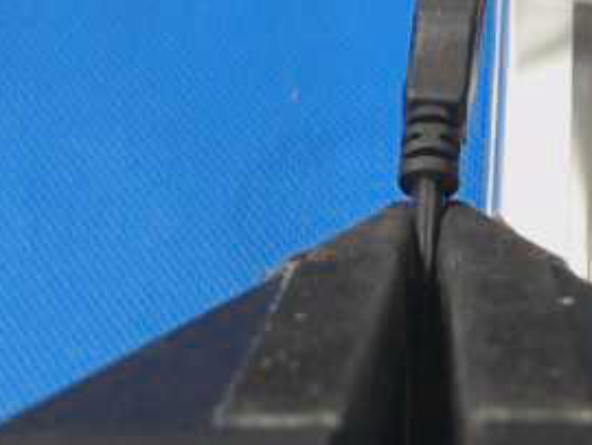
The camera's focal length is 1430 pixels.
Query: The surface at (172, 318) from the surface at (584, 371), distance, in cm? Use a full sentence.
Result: The surface at (172, 318) and the surface at (584, 371) sit about 14.7 cm from each other.
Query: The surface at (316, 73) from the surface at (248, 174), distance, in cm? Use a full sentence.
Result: The surface at (316, 73) and the surface at (248, 174) sit about 2.3 cm from each other.
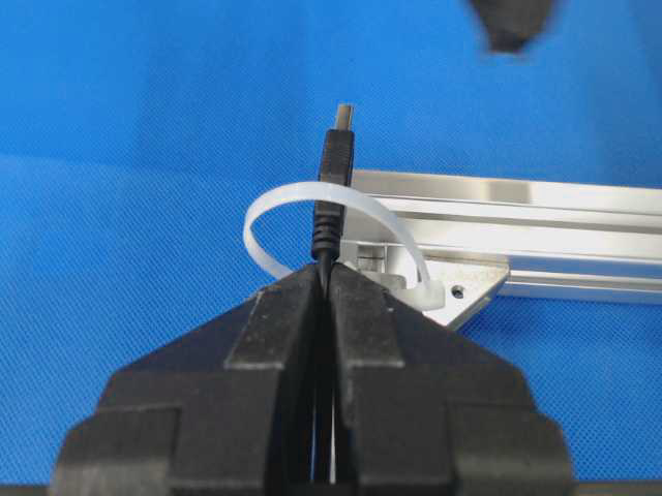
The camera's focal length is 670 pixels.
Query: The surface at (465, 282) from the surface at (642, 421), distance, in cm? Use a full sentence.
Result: The surface at (465, 282) and the surface at (642, 421) sit about 7.1 cm from each other.
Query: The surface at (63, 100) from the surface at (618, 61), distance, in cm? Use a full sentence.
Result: The surface at (63, 100) and the surface at (618, 61) sit about 23.0 cm from each other.
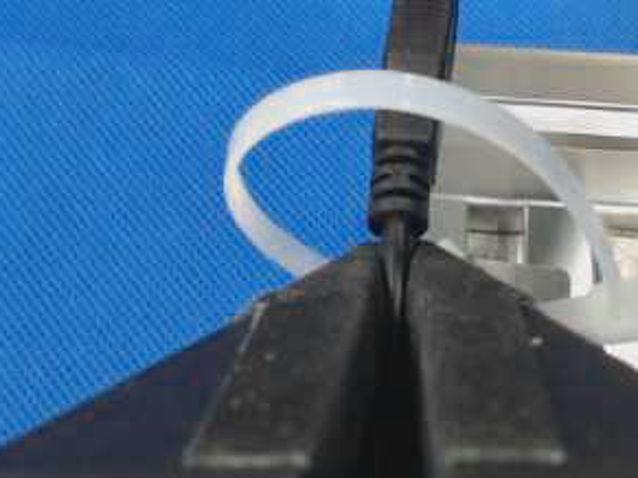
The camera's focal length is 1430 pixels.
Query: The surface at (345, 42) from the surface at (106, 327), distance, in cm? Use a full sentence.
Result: The surface at (345, 42) and the surface at (106, 327) sit about 6.7 cm from each other.
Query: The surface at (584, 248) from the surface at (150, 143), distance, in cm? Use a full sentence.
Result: The surface at (584, 248) and the surface at (150, 143) sit about 8.4 cm from each other.
